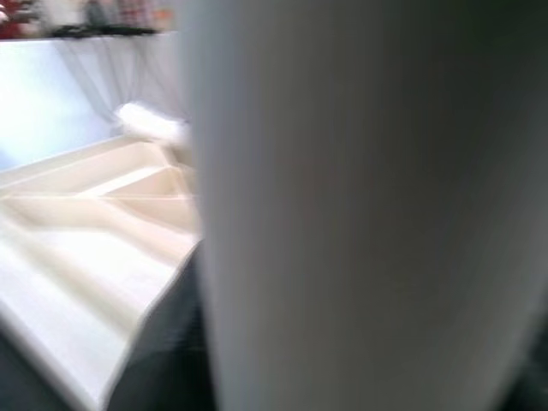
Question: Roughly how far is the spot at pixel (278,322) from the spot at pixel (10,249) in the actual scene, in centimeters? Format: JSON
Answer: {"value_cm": 29.3}

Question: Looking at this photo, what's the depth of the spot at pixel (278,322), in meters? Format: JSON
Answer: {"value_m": 0.059}

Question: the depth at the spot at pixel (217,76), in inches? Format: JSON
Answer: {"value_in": 1.9}

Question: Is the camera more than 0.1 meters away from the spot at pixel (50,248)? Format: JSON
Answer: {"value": true}

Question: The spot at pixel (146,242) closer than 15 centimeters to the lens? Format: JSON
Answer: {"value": false}

